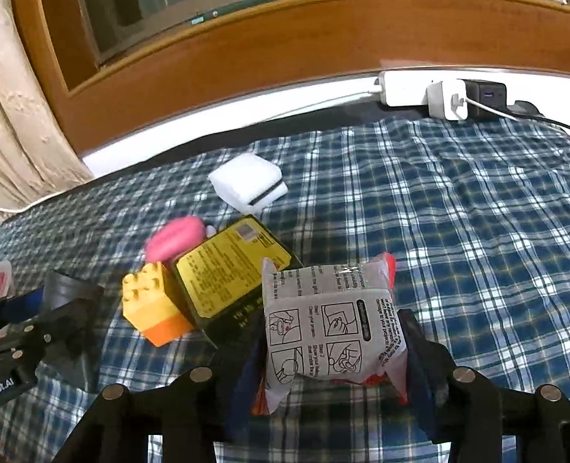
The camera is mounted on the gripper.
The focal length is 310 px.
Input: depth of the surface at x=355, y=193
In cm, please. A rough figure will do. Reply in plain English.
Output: The distance between the lens and the surface at x=355, y=193 is 24 cm.
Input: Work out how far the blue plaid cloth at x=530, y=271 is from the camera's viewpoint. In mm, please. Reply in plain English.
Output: From the lens, the blue plaid cloth at x=530, y=271 is about 142 mm away.
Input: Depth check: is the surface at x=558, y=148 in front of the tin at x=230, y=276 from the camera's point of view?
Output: no
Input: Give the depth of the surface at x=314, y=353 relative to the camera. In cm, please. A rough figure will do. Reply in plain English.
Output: In camera coordinates, the surface at x=314, y=353 has a depth of 9 cm.
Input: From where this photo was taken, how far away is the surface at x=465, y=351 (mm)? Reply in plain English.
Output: From the viewpoint of this photo, the surface at x=465, y=351 is 125 mm away.
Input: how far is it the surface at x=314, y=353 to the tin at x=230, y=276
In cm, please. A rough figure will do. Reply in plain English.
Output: The direct distance between the surface at x=314, y=353 and the tin at x=230, y=276 works out to 9 cm.
